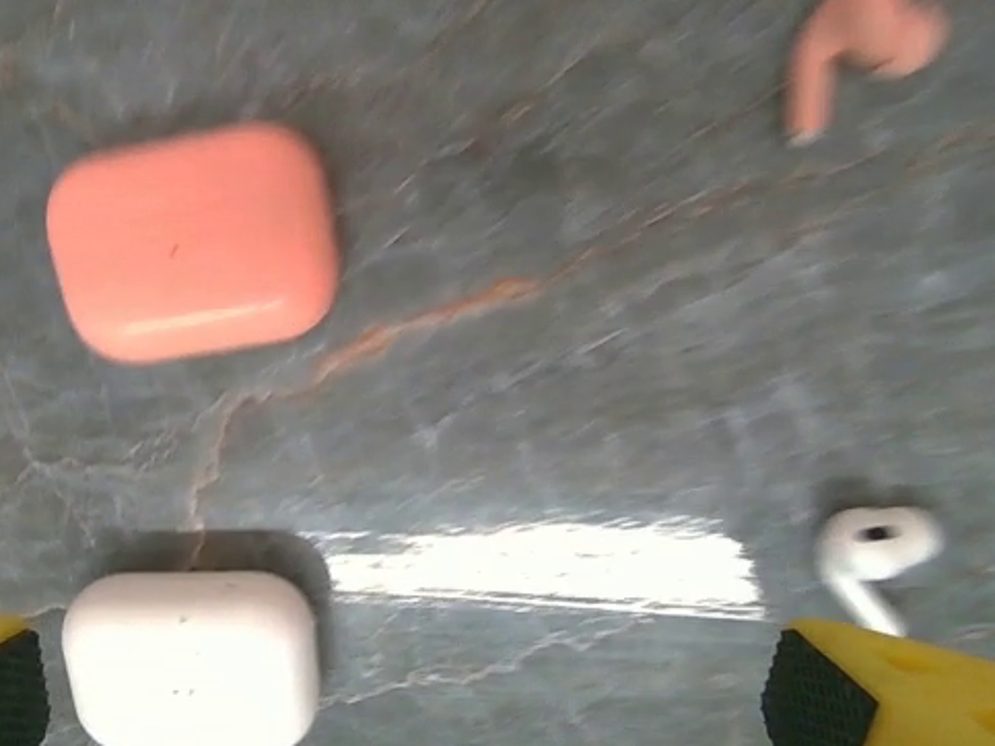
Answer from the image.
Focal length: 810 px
Q1. Move the coral case at x=192, y=240, not the camera: which way, horizontally, gets it centred in the image?
A) right
B) left
A1. A

Q2. Pick the white case at x=192, y=660 as your reference: is the white earbud at x=872, y=555 to the left or to the right in the frame?
A) left
B) right
A2. B

Q3. In the direction the gripper is pointing, would moving 2 inches leave the fingertips short of the coral case at x=192, y=240?
A) No
B) Yes
A3. B

Q4. Would a straight-line move of 4 inches from the gripper's fingertips be enough to reach the coral earbud at x=858, y=48?
A) Yes
B) No
A4. B

